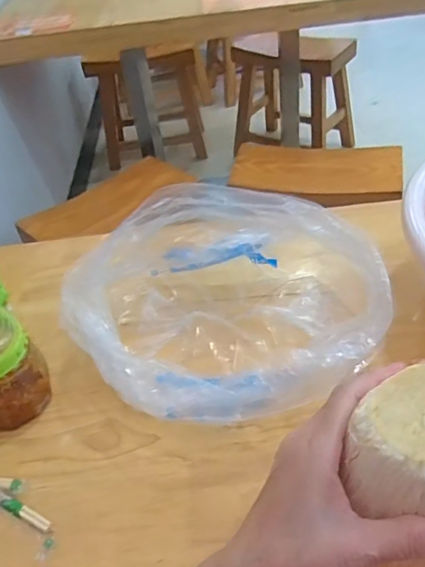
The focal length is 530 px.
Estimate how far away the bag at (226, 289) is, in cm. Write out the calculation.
Endpoints: (61, 303), (393, 303)
True span ≈ 32.5 cm
Span in pixels = 393 − 61 = 332 px
Depth = focal length × true span / span in pixels = 530 × 32.5 / 332 = 51.9 cm
